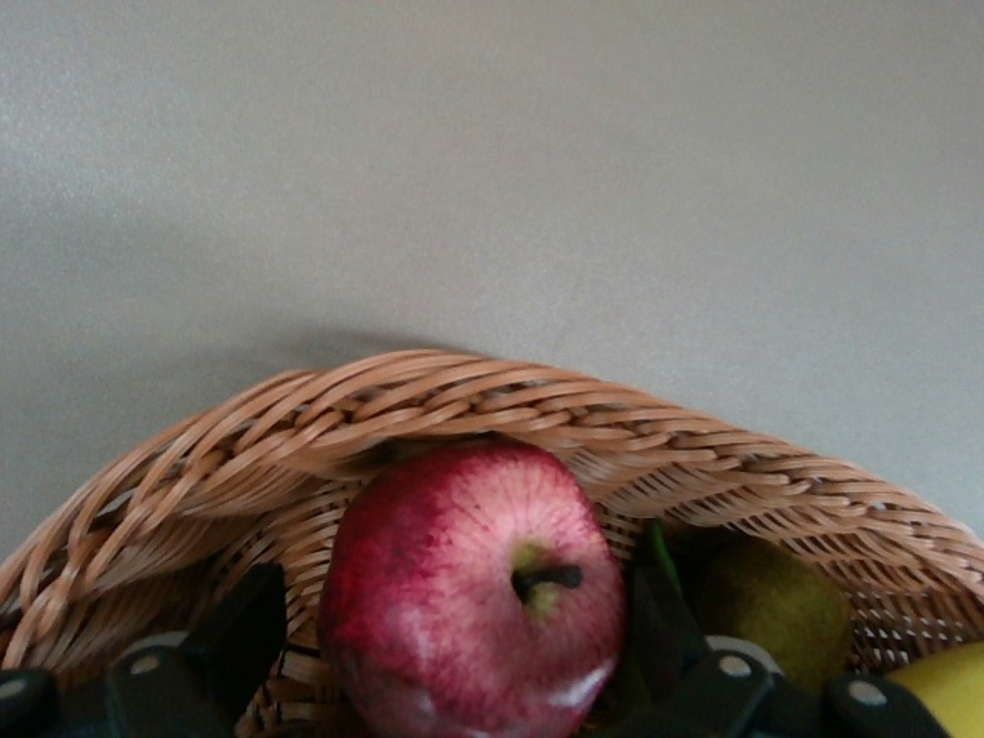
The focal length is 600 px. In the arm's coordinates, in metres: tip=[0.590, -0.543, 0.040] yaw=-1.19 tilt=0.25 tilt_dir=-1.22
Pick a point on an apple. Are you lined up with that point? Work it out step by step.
Apple: pixel (469, 609)
Going straight down, the gripper lands at: (459, 600)
Error right in the image: about -0.005 m
Error up in the image: about 0.018 m
Image right, in the arm's axes = (cos(yaw), sin(yaw)) = (cos(-1.19), sin(-1.19)) = (0.372, -0.928)
Image up, in the arm's axes = (-sin(yaw), cos(yaw)) = (0.928, 0.372)
Move = error right * image right + error up * image up = -0.005 * (0.372, -0.928) + 0.018 * (0.928, 0.372) = (0.015, 0.011) m
New position = tip + move = (0.590, -0.543) + (0.015, 0.011) = (0.605, -0.532) m
Distance to move = sqrt(0.015^2 + 0.011^2) = 0.019 m
Lined up (within 0.02 m)? 0.019 < 0.02, so yes
